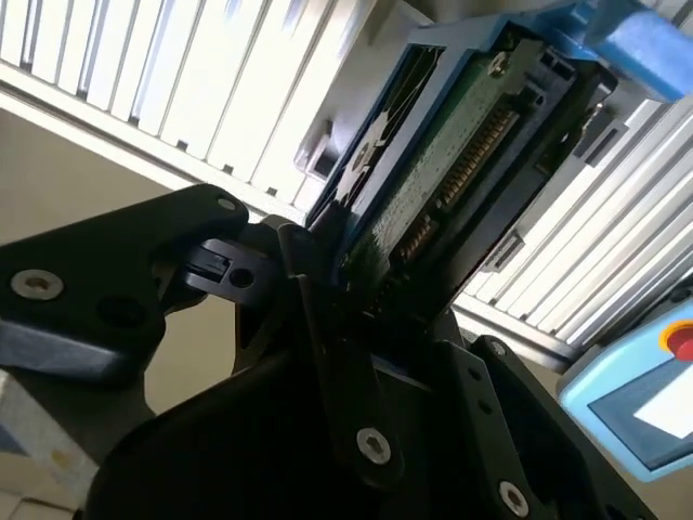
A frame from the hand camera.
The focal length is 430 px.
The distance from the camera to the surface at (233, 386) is 7.4 centimetres.
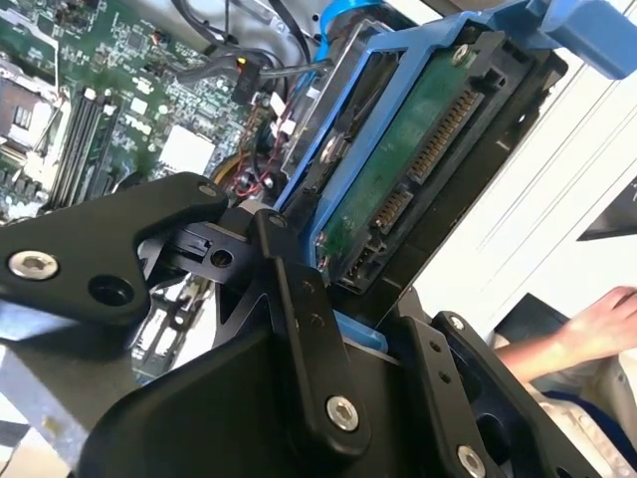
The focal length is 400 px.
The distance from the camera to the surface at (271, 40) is 38.5 centimetres.
